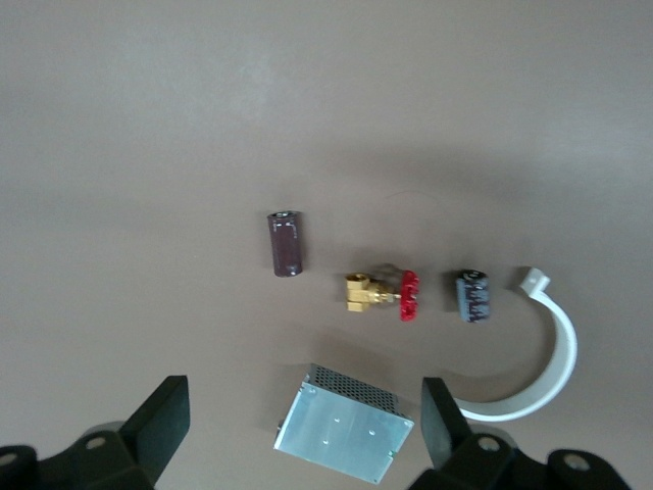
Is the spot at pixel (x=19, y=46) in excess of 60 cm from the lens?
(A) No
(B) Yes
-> A
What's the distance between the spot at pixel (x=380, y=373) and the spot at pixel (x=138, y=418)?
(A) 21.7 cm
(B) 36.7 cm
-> B
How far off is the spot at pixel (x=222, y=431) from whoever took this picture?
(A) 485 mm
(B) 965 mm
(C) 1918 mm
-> A
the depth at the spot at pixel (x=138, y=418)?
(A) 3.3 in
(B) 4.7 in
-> B
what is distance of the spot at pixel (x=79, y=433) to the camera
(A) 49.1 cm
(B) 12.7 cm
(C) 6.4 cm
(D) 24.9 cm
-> A
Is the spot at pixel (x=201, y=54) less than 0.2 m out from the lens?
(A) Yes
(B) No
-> B
